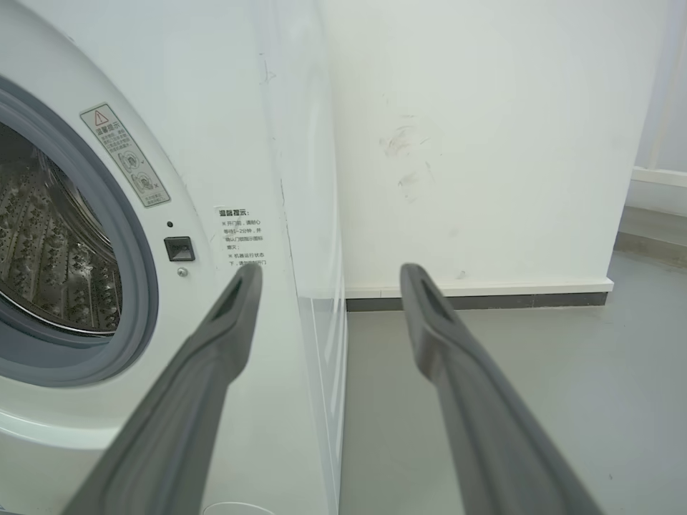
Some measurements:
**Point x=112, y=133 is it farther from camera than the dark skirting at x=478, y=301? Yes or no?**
no

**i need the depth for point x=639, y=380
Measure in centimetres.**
73.7 centimetres

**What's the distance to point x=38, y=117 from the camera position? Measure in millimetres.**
247 millimetres

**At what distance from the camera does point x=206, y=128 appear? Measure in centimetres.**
23.0 centimetres

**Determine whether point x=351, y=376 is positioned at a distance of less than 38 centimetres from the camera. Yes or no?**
no

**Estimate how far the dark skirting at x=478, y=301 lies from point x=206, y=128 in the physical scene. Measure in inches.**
35.1 inches

